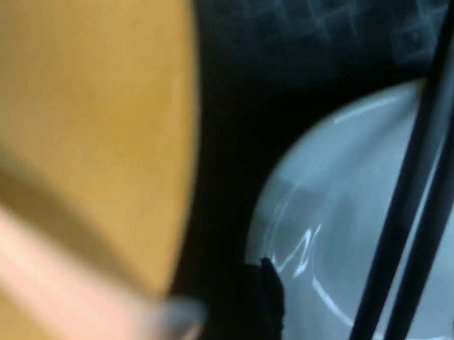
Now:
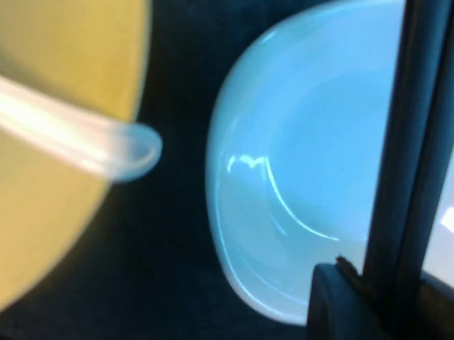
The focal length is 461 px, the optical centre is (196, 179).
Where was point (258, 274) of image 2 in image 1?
out of view
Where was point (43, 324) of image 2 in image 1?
out of view
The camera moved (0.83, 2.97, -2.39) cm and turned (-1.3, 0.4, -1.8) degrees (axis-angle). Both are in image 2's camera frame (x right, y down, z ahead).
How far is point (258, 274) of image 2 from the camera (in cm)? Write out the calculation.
Match in image 1: out of view, so can't triangulate
Depth ≈ 19.1 cm
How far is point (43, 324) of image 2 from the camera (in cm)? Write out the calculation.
Match in image 1: out of view, so can't triangulate
Depth ≈ 23.5 cm
